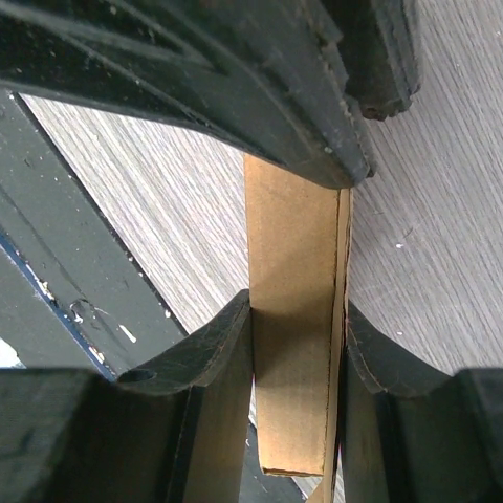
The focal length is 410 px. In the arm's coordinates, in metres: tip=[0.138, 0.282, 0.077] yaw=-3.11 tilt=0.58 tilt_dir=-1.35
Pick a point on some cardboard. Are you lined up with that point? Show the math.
Cardboard: at (298, 220)
Going straight down, the gripper lands at: (293, 300)
Error right in the picture ≈ 0.005 m
Error up in the picture ≈ 0.037 m
Picture right, in the arm's axes = (cos(yaw), sin(yaw)) = (cos(-3.11), sin(-3.11)) = (-1.000, -0.032)
Picture up, in the arm's axes = (-sin(yaw), cos(yaw)) = (0.032, -1.000)
Move = error right × picture right + error up × picture up = 0.005 × (-1.000, -0.032) + 0.037 × (0.032, -1.000) = (-0.004, -0.037) m
New position = tip + move = (0.138, 0.282) + (-0.004, -0.037) = (0.134, 0.245) m
Distance to move = √((-0.004)² + (-0.037)²) = 0.037 m
Lined up (within 0.02 m)? 0.037 ≥ 0.02, so no
